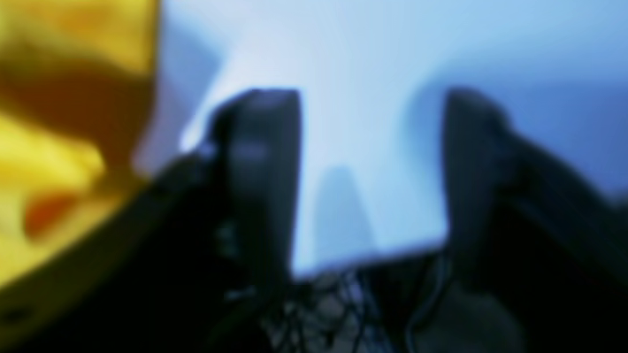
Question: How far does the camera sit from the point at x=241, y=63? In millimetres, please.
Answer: The z-distance from the camera to the point at x=241, y=63 is 160 mm.

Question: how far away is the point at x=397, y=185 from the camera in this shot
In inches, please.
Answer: The point at x=397, y=185 has a depth from the camera of 5.7 in.

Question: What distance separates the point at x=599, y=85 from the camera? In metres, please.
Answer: The estimated depth of the point at x=599, y=85 from the camera is 0.117 m.

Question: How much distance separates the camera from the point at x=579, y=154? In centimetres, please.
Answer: The camera sees the point at x=579, y=154 at a depth of 12.2 cm.

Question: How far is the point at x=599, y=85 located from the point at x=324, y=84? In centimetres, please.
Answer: The real-world distance between the point at x=599, y=85 and the point at x=324, y=84 is approximately 7.7 cm.

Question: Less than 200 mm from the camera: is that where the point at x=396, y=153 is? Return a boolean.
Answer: true

